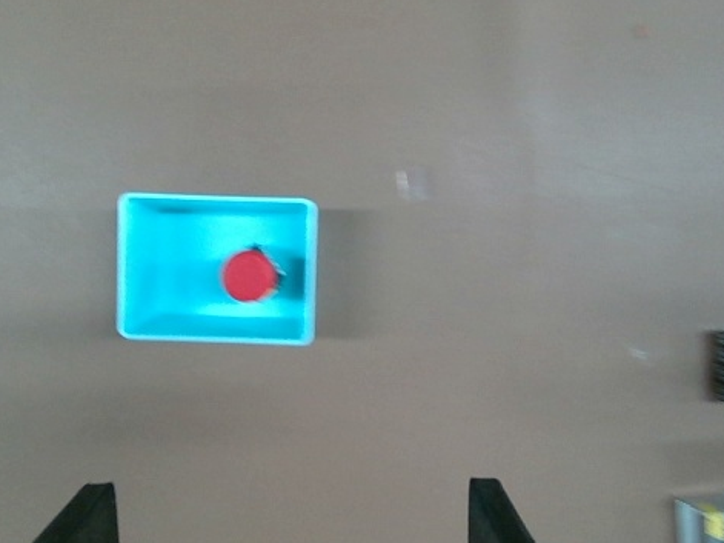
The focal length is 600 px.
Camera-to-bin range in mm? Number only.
473
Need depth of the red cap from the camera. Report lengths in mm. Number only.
432
